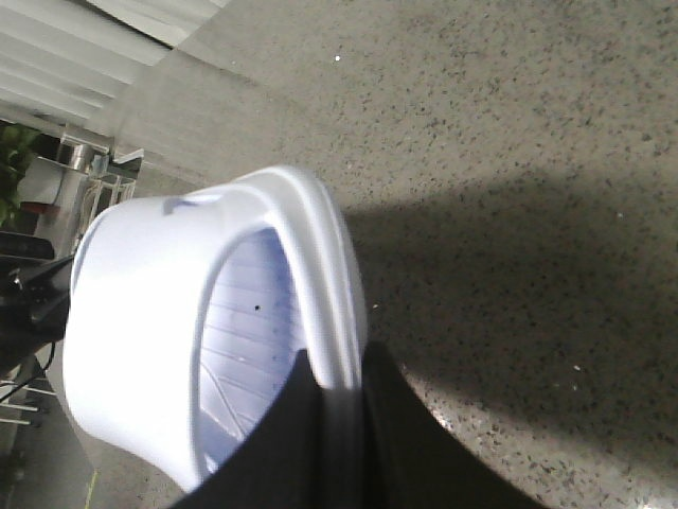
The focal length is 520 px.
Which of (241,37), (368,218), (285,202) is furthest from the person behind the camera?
(241,37)

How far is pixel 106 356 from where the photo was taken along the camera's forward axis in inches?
5.66

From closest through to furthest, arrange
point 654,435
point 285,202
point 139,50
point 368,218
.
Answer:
1. point 285,202
2. point 654,435
3. point 368,218
4. point 139,50

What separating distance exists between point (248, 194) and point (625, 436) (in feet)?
0.52

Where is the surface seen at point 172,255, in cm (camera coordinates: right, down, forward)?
(-4.4, 0.3, 13.5)

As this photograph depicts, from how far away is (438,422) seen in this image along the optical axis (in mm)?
83

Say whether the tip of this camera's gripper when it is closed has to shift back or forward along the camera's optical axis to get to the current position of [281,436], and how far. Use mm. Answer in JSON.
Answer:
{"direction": "back", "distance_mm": 39}

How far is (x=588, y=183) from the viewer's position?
0.22 meters

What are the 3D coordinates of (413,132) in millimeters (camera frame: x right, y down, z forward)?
(44, -70, 325)

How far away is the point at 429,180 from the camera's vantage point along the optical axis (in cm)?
30.2

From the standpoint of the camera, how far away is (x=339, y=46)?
1.416 feet

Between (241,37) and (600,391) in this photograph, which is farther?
(241,37)

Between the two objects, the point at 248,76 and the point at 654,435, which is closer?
the point at 654,435

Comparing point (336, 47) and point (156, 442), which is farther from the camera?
point (336, 47)

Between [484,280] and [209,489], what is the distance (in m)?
0.20

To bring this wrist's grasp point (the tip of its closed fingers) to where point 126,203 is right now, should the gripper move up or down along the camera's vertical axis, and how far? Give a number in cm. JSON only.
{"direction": "up", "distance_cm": 4.5}

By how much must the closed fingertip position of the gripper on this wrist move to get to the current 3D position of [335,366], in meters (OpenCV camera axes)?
(-0.002, -0.009, -0.019)

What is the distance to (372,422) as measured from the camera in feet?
0.27

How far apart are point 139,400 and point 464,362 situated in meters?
0.16

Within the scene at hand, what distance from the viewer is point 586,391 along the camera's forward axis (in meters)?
0.20

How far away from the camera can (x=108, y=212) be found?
0.18 m

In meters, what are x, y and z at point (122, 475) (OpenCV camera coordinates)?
(-0.238, 0.250, 0.565)

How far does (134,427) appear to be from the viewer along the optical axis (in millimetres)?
134

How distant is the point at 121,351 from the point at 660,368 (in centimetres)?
17.6

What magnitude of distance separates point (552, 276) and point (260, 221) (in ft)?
0.50

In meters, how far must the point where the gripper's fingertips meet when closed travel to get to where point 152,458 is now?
0.06

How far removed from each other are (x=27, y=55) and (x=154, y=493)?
100.4 centimetres
